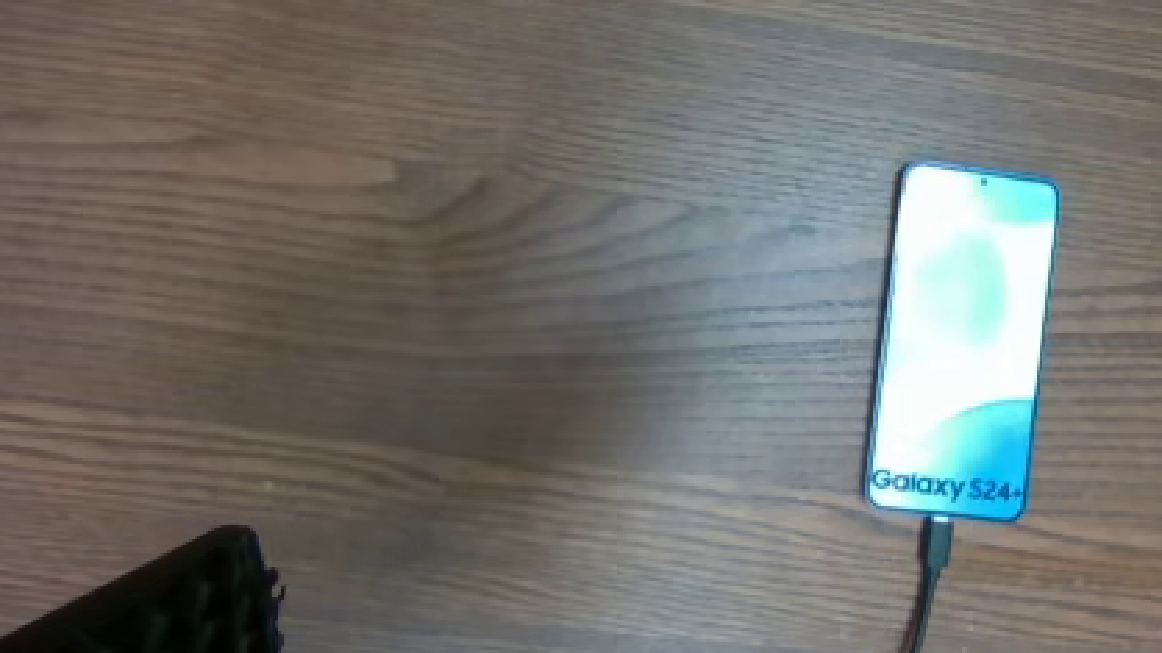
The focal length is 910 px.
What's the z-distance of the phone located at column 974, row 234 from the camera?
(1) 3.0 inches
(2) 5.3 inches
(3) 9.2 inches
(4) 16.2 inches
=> 4
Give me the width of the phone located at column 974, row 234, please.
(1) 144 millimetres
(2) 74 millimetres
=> 2
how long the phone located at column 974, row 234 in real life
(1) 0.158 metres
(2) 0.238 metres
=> 1
